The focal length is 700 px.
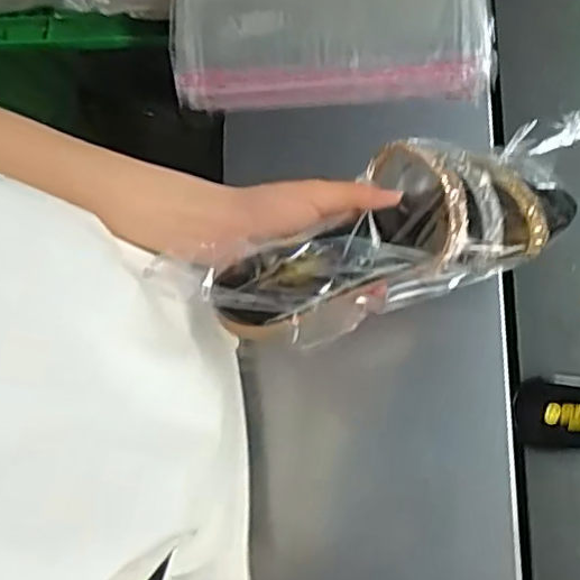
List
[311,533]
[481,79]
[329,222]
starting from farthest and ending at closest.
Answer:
[311,533] > [481,79] > [329,222]

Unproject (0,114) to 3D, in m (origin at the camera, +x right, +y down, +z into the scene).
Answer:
(-0.167, -0.104, 0.435)

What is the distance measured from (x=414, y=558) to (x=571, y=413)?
0.616 ft

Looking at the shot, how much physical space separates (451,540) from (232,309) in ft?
1.15

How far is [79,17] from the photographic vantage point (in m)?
0.77

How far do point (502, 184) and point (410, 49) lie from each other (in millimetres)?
228

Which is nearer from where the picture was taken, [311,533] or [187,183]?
[187,183]

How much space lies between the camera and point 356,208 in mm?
432

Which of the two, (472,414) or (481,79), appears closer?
(481,79)

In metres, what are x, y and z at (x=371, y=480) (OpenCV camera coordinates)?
(0.080, 0.179, 0.676)

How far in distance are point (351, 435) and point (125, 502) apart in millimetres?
404

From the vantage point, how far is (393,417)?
70.7 cm

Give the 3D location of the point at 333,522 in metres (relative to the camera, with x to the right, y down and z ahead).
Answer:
(0.043, 0.209, 0.658)

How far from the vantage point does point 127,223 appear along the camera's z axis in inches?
17.28

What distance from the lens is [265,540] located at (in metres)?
0.66

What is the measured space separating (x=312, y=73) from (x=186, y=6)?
13.8 cm

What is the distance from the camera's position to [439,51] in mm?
582

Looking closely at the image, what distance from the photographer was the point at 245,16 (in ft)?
2.09

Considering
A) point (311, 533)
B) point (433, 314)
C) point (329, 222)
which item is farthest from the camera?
point (433, 314)

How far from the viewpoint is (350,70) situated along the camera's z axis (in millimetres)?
604

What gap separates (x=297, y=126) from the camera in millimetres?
632

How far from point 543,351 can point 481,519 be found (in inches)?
6.41
